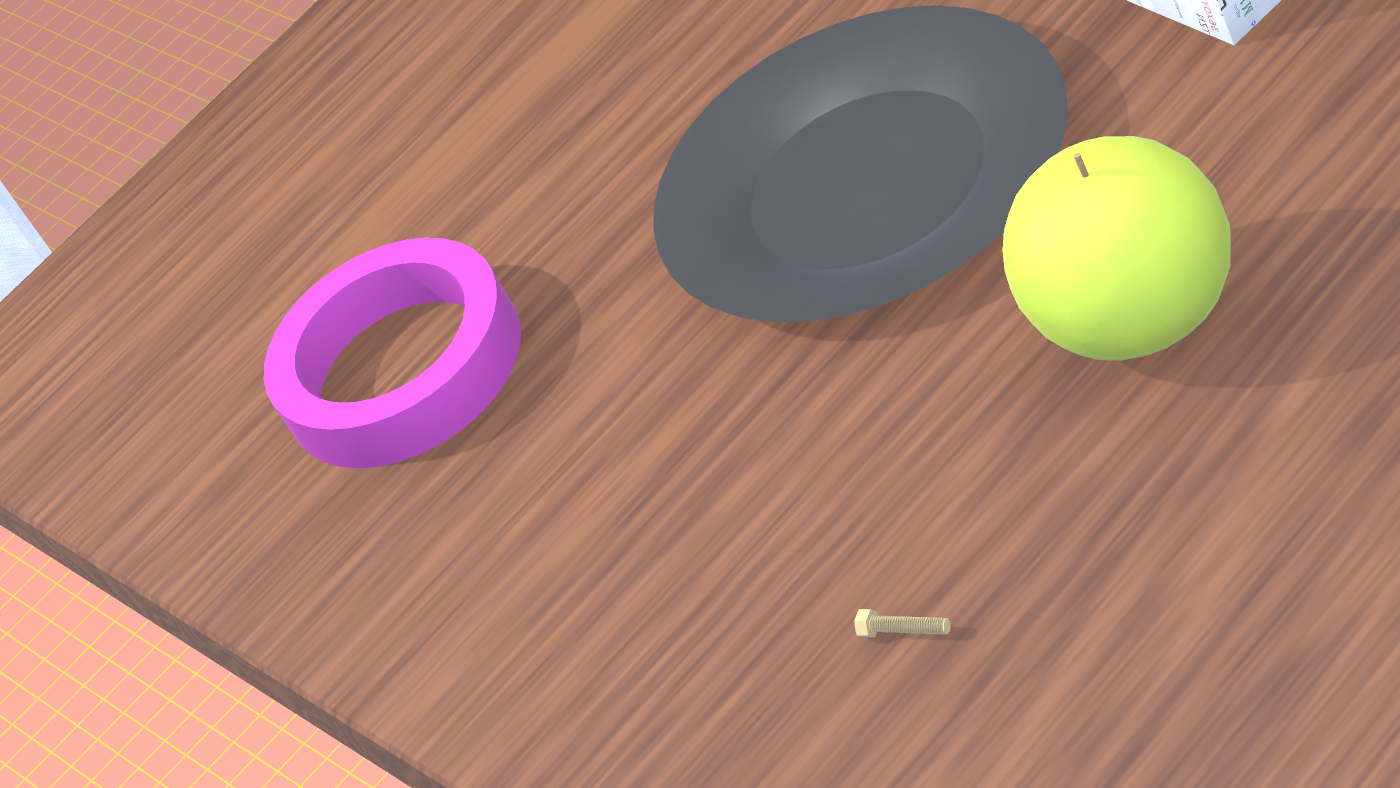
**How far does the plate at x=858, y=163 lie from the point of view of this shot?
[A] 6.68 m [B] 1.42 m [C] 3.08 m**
[B] 1.42 m

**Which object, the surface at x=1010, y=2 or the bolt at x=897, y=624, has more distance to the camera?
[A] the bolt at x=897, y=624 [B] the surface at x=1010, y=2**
[B] the surface at x=1010, y=2

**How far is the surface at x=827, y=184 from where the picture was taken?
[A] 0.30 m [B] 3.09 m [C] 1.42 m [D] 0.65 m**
[C] 1.42 m

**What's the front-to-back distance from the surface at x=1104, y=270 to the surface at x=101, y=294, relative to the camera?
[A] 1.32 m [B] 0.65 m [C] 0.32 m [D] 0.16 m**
[C] 0.32 m

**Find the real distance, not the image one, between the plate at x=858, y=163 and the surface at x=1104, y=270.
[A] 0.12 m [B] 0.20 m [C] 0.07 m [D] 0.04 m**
[B] 0.20 m

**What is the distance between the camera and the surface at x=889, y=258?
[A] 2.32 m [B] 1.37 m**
[B] 1.37 m

